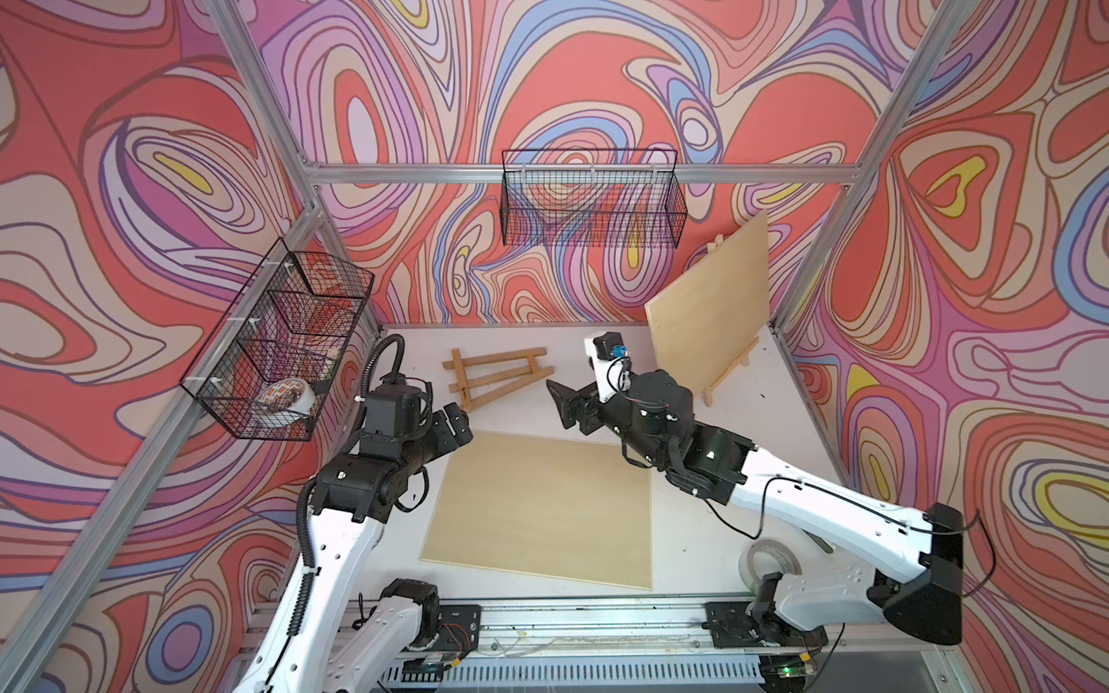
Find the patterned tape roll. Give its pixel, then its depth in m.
(297, 394), 0.728 m
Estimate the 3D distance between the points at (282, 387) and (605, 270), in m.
0.781
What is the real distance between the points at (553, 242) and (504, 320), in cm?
29.7
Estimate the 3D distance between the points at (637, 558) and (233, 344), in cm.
79.9
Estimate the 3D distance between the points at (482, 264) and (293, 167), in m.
0.444
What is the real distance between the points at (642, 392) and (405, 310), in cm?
93.4
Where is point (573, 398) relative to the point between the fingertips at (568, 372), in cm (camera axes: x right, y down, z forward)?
0.5, 3.5, -9.2
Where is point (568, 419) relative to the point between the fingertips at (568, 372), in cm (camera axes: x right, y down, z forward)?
-0.2, 6.5, -7.6
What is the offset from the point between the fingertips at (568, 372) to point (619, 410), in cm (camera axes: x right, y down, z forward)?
6.5, 5.0, -10.4
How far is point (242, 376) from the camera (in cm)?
70.6
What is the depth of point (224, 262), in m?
0.711
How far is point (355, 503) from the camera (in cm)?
44.8
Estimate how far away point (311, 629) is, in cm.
39.4
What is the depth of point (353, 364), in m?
1.154
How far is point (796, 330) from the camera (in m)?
1.192
